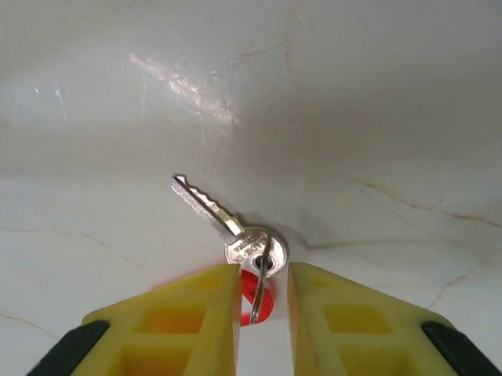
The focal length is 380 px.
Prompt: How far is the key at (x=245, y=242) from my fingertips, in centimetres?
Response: 1.4 centimetres.

